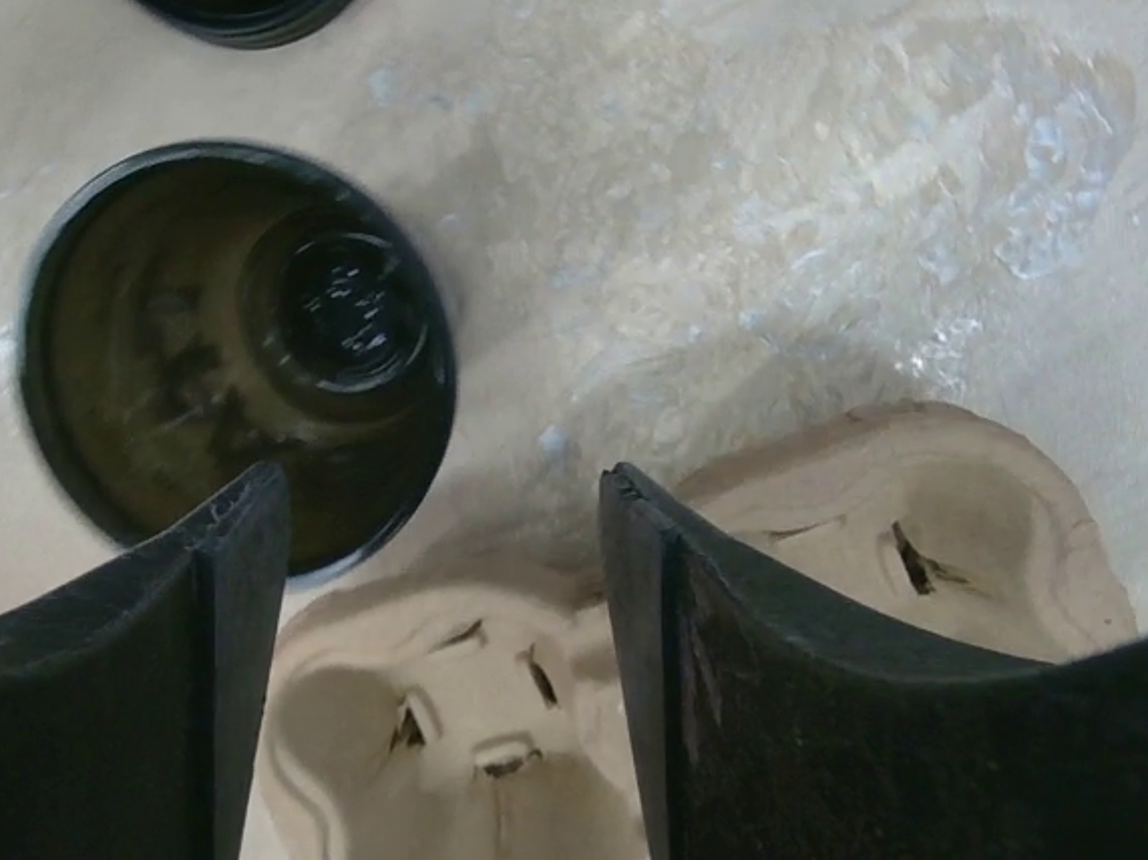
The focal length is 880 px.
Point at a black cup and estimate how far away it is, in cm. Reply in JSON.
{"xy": [238, 342], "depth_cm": 24.1}
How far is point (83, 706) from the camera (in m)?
0.066
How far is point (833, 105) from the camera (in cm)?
23.2
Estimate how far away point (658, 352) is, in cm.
25.3
